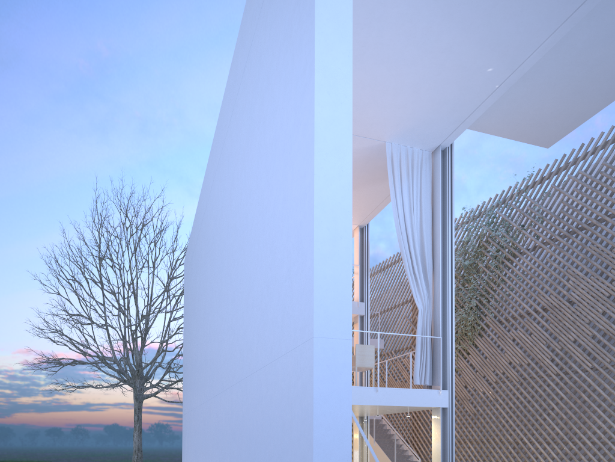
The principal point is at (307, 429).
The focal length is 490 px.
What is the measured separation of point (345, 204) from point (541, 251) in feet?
14.8

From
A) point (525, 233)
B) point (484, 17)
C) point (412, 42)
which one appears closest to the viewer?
point (484, 17)

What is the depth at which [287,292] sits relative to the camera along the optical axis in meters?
2.68

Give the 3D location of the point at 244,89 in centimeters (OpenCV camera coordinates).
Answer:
(-50, -269, 390)

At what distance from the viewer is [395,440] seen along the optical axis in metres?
7.41

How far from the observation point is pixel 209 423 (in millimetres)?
5671

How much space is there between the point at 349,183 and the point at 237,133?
241 cm

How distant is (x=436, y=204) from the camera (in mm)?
4761

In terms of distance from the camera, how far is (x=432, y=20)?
333 centimetres

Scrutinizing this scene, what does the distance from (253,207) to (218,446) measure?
2329mm

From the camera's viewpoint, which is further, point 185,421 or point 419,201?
point 185,421

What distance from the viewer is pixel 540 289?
5795mm

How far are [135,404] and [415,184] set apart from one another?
1196cm

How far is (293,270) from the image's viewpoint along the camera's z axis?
102 inches

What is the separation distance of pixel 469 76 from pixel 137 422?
1298 cm

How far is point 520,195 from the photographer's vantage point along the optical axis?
6.04m

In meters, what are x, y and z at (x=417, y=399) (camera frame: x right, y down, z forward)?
(1.02, -0.28, 4.59)

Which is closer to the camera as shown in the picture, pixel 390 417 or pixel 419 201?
pixel 419 201

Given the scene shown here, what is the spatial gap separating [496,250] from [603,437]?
112 inches

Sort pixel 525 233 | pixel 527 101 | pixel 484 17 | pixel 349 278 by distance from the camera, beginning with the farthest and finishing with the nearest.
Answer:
pixel 525 233
pixel 527 101
pixel 484 17
pixel 349 278

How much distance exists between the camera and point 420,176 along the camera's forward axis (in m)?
4.81

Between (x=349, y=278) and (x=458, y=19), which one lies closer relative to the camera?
(x=349, y=278)

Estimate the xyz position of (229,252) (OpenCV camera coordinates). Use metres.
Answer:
(-0.71, -1.61, 4.50)
